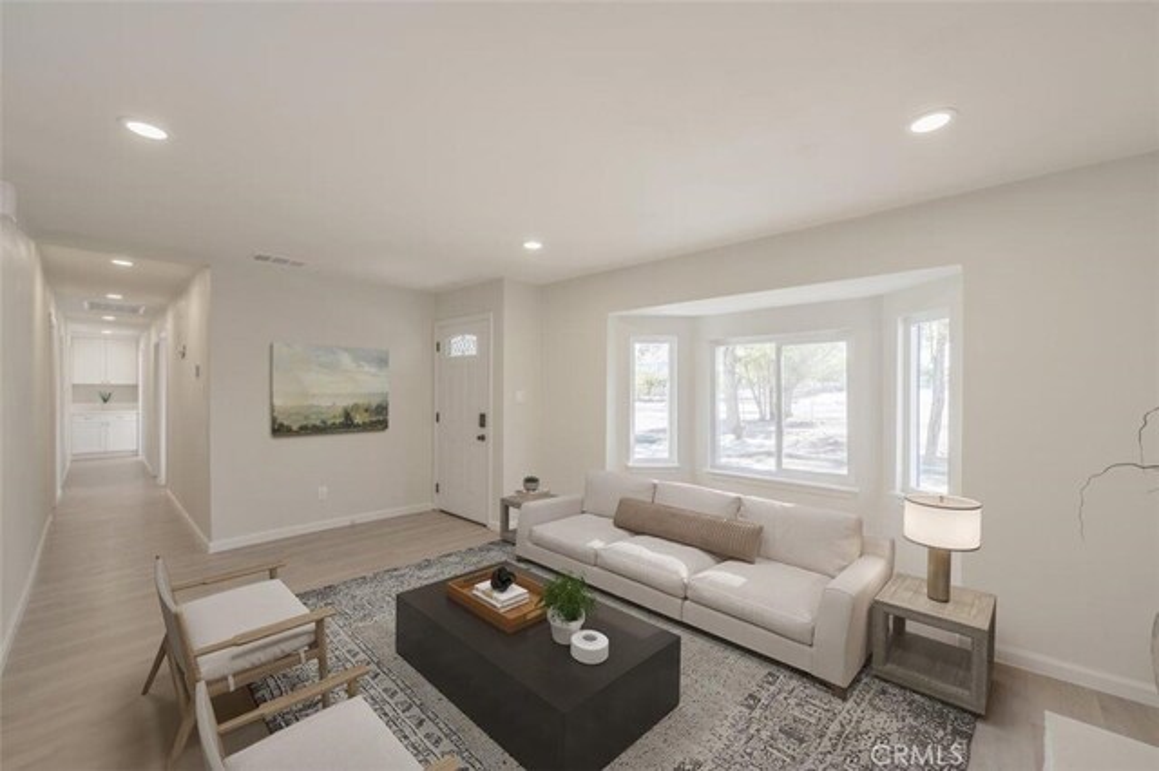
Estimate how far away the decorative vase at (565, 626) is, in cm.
220.9
